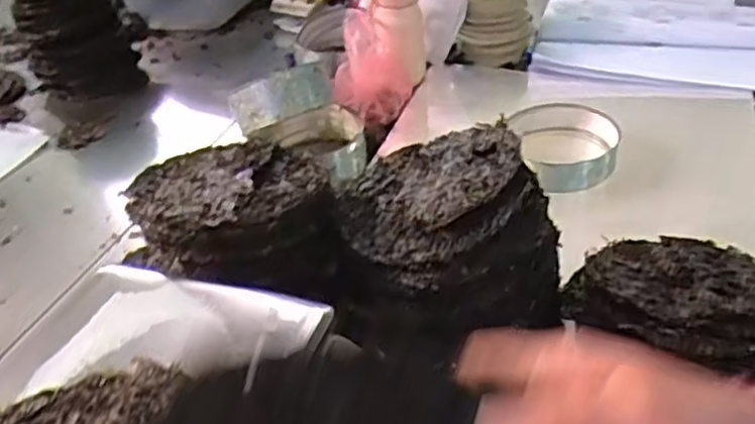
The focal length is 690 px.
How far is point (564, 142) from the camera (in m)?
1.10
